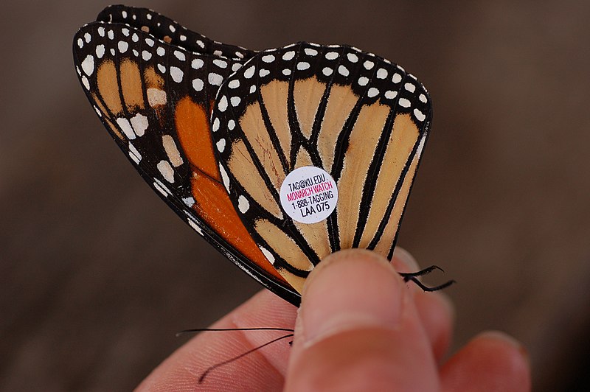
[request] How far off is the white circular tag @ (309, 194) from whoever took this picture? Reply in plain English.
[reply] In camera coordinates, the white circular tag @ (309, 194) has a depth of 11.4 cm.
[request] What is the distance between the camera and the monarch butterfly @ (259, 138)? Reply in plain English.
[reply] The monarch butterfly @ (259, 138) is at a depth of 11.5 cm.
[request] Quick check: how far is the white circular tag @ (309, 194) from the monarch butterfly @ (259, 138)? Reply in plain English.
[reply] The estimated distance from the monarch butterfly @ (259, 138) to the white circular tag @ (309, 194) is 1.2 cm.
